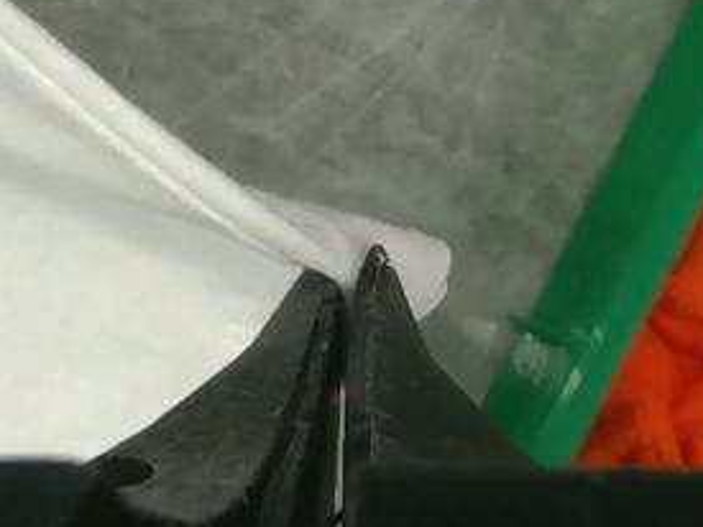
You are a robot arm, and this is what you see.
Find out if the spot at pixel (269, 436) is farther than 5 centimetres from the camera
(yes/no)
yes

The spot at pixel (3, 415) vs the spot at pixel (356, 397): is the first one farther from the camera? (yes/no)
yes

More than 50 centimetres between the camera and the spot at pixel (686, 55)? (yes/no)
no

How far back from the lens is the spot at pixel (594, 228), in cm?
29.0 centimetres

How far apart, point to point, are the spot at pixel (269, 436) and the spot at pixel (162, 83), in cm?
19.5 centimetres

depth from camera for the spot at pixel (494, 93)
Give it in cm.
29.4 centimetres

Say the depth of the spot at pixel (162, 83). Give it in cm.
26.7 centimetres

